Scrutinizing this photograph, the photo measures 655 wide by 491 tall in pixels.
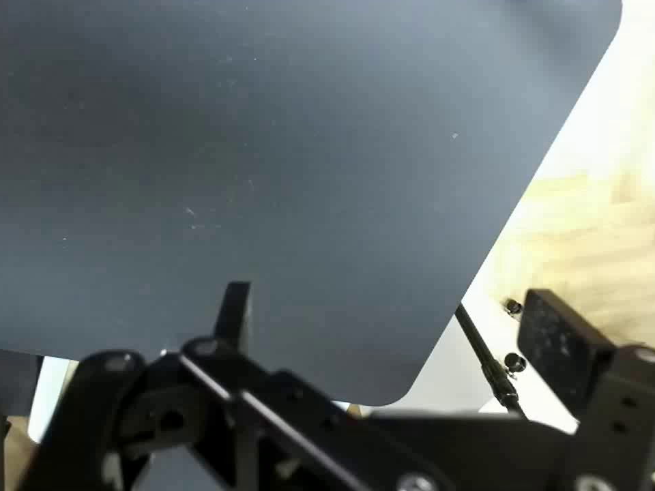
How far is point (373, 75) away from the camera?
546 mm

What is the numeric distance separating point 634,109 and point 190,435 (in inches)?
78.67

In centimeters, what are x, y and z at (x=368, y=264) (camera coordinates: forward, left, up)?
(68.9, -5.5, -2.6)

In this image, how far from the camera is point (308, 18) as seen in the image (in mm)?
503

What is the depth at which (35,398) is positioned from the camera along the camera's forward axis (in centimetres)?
89.9

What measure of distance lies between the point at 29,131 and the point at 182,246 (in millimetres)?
217

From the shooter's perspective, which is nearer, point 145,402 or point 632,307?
point 145,402

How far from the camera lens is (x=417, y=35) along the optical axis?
0.529 metres

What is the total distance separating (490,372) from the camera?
45.11 inches

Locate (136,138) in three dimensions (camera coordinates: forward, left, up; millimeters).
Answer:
(549, 214, 120)

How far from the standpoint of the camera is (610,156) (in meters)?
1.820

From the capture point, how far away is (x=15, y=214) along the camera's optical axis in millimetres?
582

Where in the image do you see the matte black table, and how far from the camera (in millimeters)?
(265, 170), 592 millimeters

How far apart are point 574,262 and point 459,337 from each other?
1004 mm

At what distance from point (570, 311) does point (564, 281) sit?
2.123m

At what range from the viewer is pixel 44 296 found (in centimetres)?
66.0

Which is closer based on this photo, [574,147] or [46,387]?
[46,387]

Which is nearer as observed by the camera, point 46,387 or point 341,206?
point 341,206
